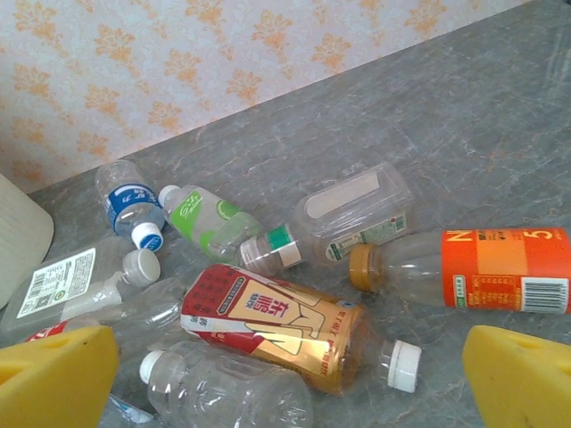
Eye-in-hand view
The estimated depth of the blue-labelled bottle at pixel (132, 201) from the camera is forty-one centimetres.
Measured from the camera, the farther of the red-and-gold labelled bottle at pixel (277, 323) and the green-labelled bottle at pixel (208, 218) is the green-labelled bottle.
The estimated depth of the orange-labelled bottle at pixel (486, 267) from the camera is twenty-three centimetres.
Seen from the camera, the point at (128, 191) lies at a depth of forty-two centimetres.
The camera sees the point at (393, 153) at a depth of forty centimetres.
The camera is separated from the point at (310, 332) by twenty-four centimetres.
Measured from the camera, the point at (100, 68) is fifty-one centimetres away.
The point at (302, 193) lies at roughly forty-one centimetres from the camera.
